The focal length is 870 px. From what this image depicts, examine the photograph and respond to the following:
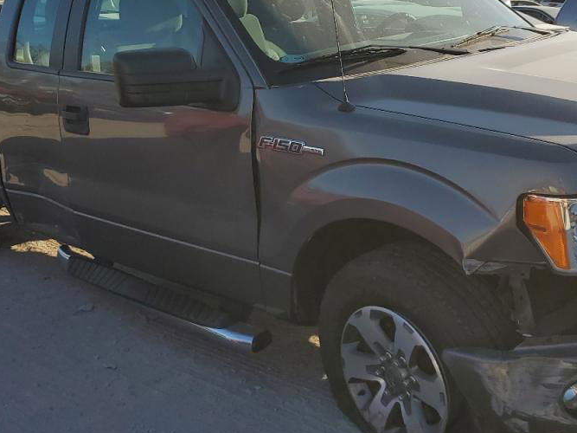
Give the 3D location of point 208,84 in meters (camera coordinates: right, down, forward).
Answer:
(-0.32, -0.53, 3.49)

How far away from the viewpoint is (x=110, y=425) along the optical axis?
386cm

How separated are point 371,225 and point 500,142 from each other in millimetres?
699

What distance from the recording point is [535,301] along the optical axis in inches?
115

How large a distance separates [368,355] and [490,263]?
0.77 metres

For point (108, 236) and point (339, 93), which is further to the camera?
point (108, 236)

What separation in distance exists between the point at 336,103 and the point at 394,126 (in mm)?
321

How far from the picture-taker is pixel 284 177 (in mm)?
3445

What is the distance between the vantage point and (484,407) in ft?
9.55

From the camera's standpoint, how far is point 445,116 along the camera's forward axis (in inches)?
119

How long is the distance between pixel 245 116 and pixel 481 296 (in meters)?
1.22

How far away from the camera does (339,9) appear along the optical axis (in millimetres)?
3858

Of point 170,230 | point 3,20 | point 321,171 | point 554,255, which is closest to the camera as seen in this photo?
point 554,255

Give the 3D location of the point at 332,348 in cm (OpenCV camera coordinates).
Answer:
(18, 53, 350)

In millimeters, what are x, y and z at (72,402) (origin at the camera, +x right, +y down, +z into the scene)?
(-996, 855, 4081)

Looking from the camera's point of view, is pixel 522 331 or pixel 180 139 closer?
pixel 522 331

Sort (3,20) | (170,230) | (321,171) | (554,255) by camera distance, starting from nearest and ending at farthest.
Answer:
(554,255), (321,171), (170,230), (3,20)

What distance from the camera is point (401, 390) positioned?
10.8 feet

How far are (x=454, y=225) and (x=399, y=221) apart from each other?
9.4 inches

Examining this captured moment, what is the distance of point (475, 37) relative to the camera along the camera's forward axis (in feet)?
13.1

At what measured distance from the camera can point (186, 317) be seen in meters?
4.08

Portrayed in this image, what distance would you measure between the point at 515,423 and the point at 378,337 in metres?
0.63

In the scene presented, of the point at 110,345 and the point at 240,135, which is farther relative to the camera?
the point at 110,345
